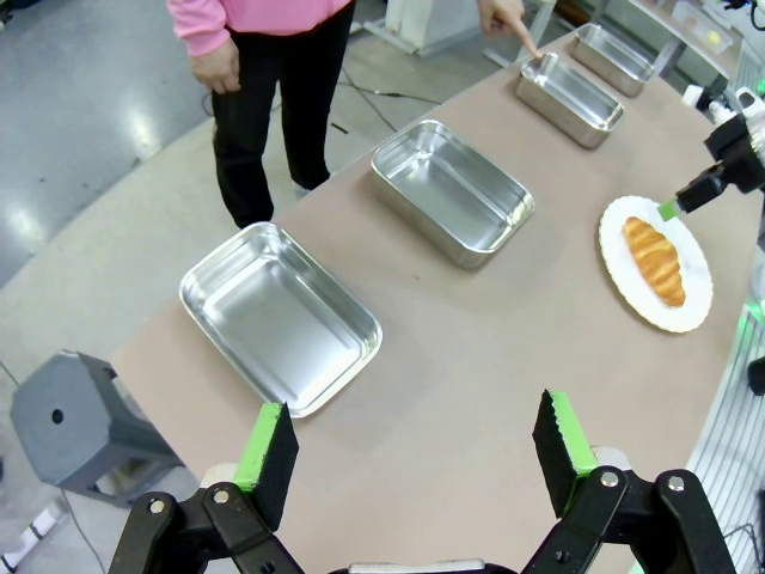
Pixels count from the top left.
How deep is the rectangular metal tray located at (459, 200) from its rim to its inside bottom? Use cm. 4.7
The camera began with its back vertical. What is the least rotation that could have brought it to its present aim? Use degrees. 64
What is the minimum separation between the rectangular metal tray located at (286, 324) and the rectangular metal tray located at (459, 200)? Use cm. 12.1
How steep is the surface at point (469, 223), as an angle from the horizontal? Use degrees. 3
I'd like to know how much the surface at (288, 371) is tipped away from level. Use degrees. 5
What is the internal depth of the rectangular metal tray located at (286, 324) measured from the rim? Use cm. 4.3
